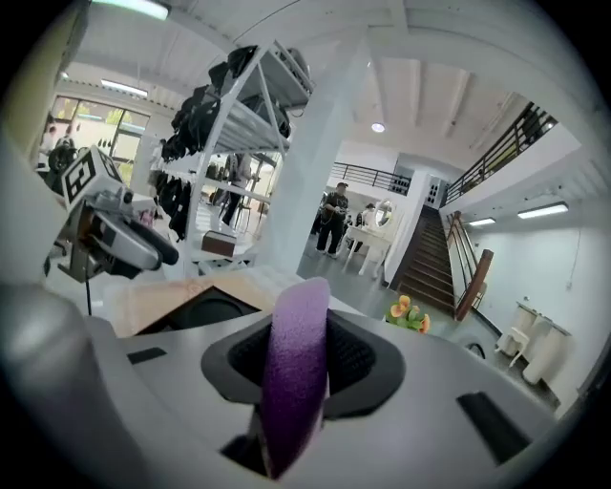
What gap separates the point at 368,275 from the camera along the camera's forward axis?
2.559 meters

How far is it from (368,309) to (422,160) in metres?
5.901

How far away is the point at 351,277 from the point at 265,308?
2126mm

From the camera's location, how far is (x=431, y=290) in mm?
2070

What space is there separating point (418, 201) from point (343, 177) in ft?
13.411

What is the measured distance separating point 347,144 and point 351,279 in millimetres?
5567

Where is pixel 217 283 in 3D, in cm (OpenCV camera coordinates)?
(-25.3, 12.4, 36.4)

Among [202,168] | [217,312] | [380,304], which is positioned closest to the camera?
[217,312]

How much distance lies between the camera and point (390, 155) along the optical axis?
4.670m

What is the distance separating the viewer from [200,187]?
1.784 ft

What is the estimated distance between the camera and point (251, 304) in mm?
341

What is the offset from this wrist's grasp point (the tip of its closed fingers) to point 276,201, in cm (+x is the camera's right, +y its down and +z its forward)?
(-17.8, -29.4, 76.1)

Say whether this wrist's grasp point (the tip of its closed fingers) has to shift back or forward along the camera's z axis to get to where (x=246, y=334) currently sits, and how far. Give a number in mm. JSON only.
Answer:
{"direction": "back", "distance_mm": 42}

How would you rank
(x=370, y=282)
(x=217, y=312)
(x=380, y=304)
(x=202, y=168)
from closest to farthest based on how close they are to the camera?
(x=217, y=312), (x=202, y=168), (x=380, y=304), (x=370, y=282)

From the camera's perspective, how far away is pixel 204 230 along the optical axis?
1.053 meters

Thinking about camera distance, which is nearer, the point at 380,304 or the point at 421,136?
the point at 380,304

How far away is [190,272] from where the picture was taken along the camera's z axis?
63.2 centimetres

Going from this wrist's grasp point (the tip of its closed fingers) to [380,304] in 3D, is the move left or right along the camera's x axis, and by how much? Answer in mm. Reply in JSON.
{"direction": "right", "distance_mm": 955}

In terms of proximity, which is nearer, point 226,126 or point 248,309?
point 248,309

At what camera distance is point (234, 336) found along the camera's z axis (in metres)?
0.061

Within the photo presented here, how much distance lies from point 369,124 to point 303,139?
5951 mm

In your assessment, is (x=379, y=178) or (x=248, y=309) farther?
(x=379, y=178)

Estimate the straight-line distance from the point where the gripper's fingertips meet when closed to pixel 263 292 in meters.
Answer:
0.339

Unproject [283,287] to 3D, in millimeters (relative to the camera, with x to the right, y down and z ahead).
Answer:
(-78, 160, 472)

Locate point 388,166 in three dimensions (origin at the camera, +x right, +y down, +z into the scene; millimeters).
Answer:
(3188, -2853, 4830)

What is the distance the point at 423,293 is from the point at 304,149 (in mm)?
2826

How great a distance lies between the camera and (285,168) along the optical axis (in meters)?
0.830
